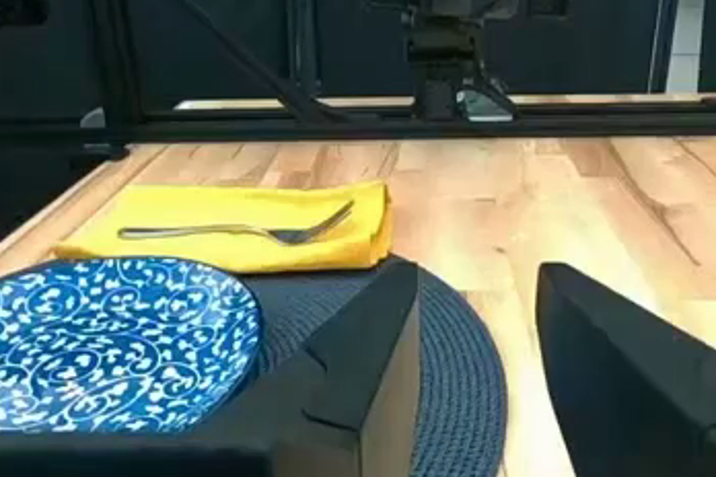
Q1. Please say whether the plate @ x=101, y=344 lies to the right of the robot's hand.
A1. No.

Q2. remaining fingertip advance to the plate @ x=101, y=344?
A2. Close to 0.224 m.

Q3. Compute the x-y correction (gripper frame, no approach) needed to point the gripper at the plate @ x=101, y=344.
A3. It's 0.191 m left and 0.169 m down in the gripper's frame.

